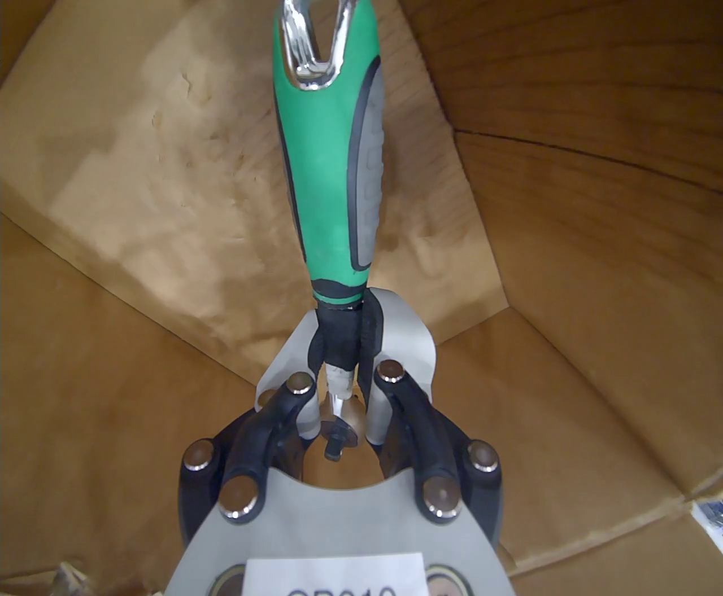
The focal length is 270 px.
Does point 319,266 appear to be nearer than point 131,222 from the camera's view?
Yes

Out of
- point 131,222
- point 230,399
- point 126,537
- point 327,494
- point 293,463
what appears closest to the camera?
point 327,494

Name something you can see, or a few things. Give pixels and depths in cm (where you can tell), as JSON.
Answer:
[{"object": "green-and-grey rubber handle", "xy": [332, 168], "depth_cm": 7.4}, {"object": "open brown cardboard box", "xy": [592, 236]}]

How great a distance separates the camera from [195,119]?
12.8 cm

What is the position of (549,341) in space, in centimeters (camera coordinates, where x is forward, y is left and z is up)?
(19.4, -13.8, -3.4)

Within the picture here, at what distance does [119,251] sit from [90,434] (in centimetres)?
10.0

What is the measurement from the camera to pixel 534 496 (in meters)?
0.145

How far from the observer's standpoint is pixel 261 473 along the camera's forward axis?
2.37 inches

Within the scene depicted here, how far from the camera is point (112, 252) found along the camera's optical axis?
15.6 centimetres

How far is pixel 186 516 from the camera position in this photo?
0.188 ft

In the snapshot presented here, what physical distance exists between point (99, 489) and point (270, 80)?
0.198m

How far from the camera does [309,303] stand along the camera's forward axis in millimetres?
203

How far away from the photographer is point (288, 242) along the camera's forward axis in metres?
0.173

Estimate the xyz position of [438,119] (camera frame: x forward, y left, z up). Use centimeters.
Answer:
(14.7, -4.4, 9.7)

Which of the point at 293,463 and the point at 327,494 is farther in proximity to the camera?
the point at 293,463

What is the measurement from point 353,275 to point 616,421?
0.177m

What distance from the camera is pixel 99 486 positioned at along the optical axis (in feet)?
0.355
